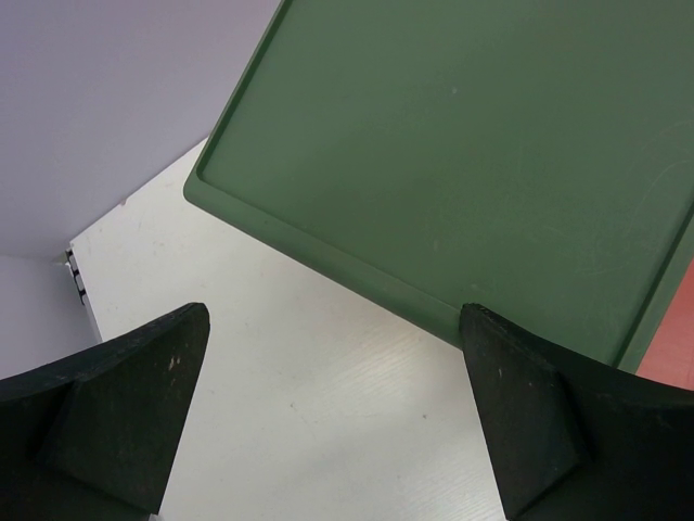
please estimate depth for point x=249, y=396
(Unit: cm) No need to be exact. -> 41
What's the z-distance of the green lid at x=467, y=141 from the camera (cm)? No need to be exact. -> 17
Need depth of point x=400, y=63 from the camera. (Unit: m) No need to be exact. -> 0.18
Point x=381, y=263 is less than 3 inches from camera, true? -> No.
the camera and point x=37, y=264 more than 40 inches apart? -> No.
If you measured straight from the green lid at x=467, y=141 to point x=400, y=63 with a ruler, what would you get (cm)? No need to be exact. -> 5
